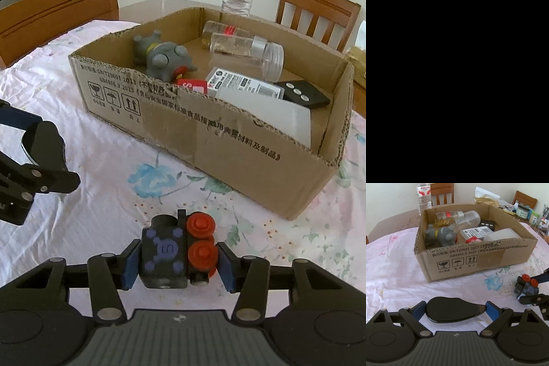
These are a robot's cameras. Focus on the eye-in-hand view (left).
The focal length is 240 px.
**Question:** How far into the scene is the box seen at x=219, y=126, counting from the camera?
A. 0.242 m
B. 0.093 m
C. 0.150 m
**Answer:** C. 0.150 m

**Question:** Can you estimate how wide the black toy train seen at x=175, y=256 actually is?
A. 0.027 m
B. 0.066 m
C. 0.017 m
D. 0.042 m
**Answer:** D. 0.042 m

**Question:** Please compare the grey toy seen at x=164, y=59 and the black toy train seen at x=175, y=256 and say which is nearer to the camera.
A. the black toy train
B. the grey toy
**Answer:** A. the black toy train

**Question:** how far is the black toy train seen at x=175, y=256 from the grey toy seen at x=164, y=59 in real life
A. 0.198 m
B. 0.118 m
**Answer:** A. 0.198 m

